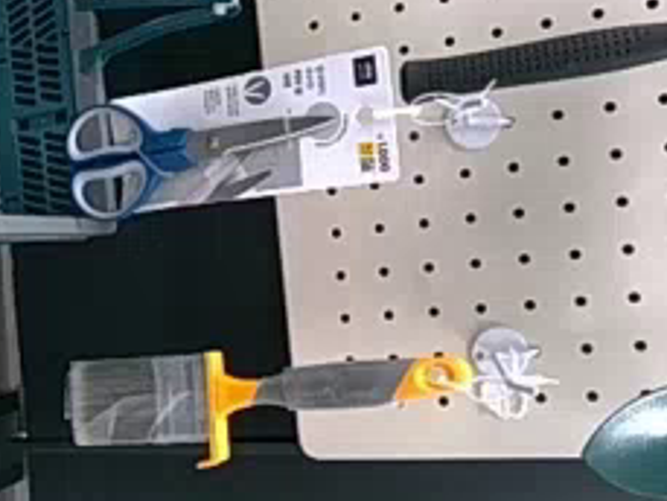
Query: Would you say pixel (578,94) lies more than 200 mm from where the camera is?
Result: yes
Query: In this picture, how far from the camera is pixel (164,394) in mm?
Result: 374 mm
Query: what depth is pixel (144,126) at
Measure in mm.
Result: 379 mm
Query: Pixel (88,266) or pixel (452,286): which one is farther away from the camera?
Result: pixel (88,266)
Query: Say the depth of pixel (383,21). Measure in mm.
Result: 448 mm
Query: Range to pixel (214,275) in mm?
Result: 508 mm
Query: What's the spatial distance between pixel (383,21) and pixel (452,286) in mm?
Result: 191 mm
